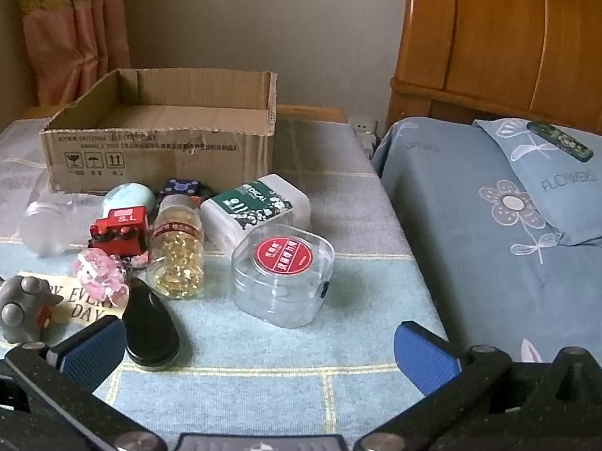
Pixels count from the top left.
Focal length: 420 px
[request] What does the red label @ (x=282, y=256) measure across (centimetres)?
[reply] 4.4 centimetres
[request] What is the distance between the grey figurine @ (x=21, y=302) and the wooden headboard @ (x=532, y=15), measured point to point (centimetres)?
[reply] 113.6 centimetres
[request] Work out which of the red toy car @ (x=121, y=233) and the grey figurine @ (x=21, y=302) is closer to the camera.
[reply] the grey figurine
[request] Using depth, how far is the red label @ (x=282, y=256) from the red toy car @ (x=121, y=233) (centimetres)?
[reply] 14.1 centimetres
